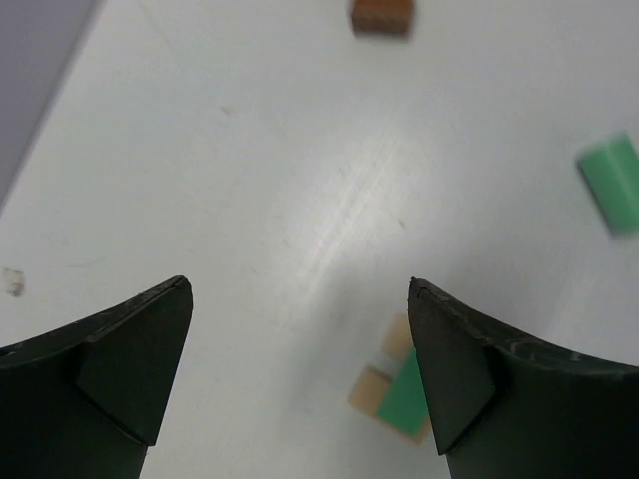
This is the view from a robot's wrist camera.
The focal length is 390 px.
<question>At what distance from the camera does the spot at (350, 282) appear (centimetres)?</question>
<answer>30.5cm.</answer>
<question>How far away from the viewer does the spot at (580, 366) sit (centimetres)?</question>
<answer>6.6cm.</answer>
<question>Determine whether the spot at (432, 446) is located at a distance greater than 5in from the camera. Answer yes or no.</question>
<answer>Yes.</answer>
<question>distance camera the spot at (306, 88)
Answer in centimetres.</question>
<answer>31.6cm.</answer>
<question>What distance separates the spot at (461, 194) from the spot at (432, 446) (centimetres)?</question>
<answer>19.0cm.</answer>
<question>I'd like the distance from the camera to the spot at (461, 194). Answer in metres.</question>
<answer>0.291m.</answer>
